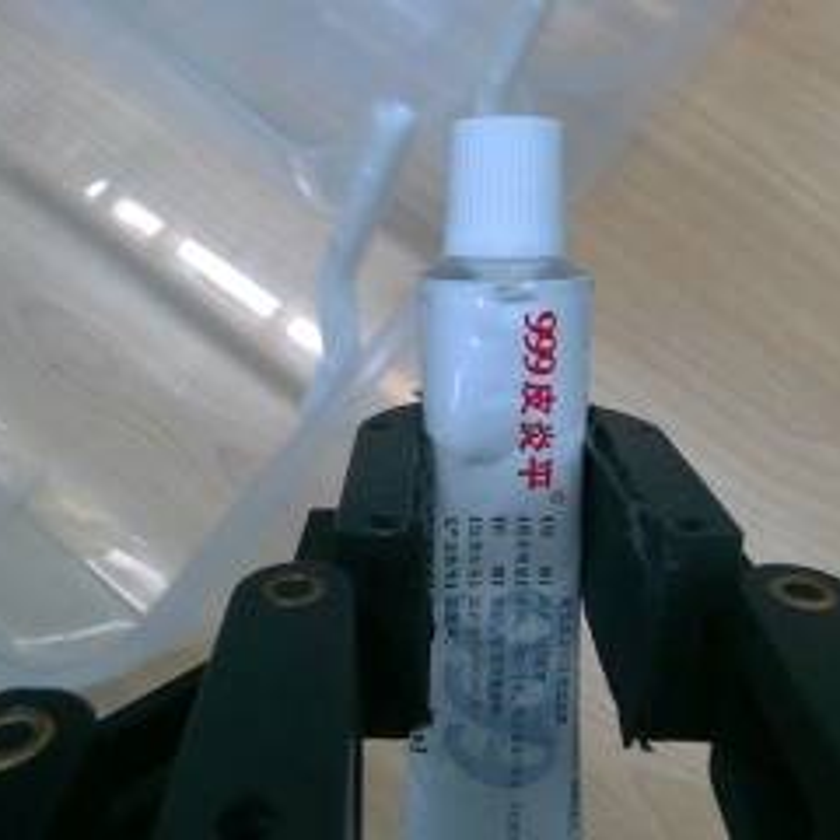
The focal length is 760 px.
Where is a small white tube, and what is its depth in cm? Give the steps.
Pixel: (505, 295)
Edges: (435, 477), (579, 480)
Apparent span = √((579 - 435)² + (480 - 477)²) = 144 px
Physical span ≈ 1.8 cm
Distance from the camera = focal length · physical span / apparent span = 760 · 1.8 / 144 = 9.5 cm
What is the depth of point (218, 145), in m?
0.302
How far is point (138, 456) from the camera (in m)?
0.272
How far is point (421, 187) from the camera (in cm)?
29.6
